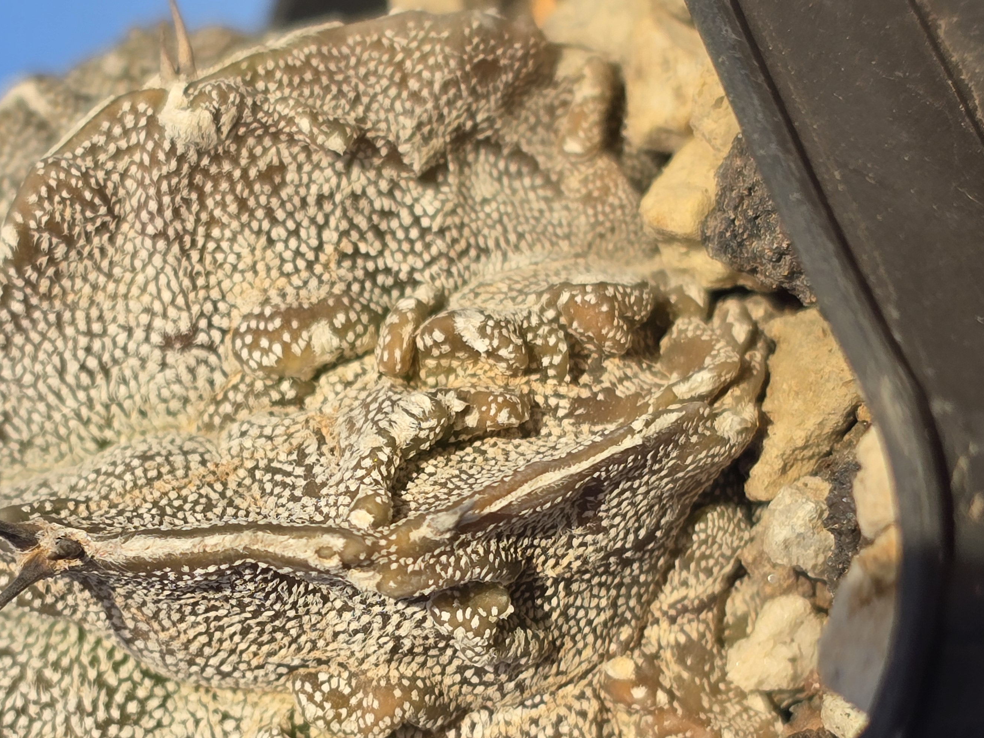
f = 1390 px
Tip to tip, the small stone near (802,402) measures about 11 millimeters.
The z-distance from the camera to the small stone near (802,402) is 78 millimeters.
